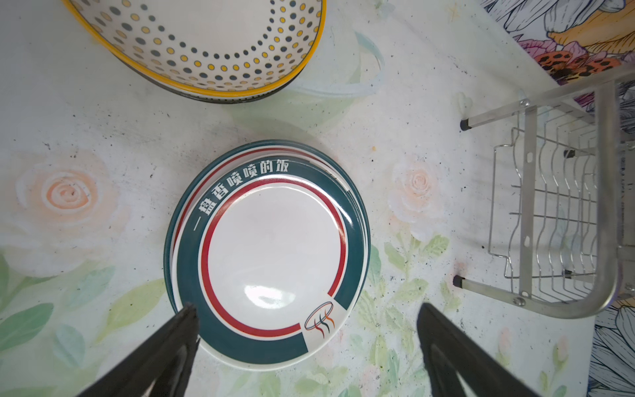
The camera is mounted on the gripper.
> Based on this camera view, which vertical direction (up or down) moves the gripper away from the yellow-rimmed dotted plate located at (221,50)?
down
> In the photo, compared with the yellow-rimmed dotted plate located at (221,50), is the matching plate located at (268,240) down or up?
down
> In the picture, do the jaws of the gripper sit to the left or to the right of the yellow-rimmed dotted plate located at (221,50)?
right
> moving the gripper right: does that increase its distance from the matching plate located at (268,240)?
yes
